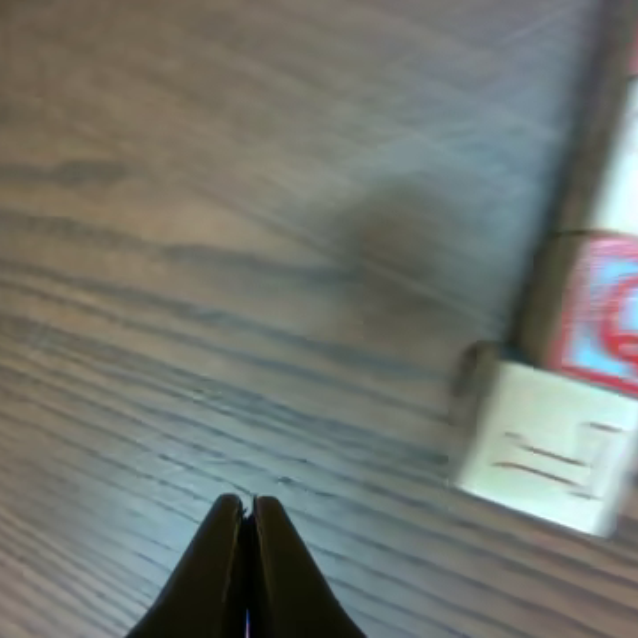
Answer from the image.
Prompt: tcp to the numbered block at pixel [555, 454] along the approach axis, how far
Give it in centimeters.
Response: ~2.8 cm.

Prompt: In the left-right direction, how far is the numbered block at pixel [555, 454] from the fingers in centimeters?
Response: Right: 6.7 cm.

